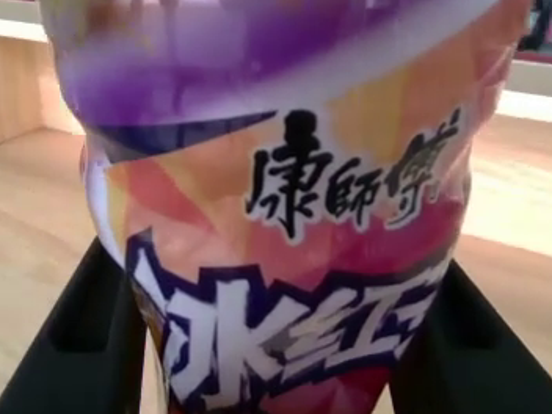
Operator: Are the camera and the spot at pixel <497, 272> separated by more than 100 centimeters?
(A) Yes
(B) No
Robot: B
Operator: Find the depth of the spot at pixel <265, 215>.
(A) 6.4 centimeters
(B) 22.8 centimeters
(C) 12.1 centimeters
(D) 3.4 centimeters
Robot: A
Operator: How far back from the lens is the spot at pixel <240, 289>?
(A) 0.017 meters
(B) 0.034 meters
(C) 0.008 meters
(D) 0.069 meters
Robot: D
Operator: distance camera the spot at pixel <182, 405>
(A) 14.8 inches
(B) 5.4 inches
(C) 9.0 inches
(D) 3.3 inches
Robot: D
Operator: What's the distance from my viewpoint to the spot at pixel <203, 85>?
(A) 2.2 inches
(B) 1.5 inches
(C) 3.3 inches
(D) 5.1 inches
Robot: A
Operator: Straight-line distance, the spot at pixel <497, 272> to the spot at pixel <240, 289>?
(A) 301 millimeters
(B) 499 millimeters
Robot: B
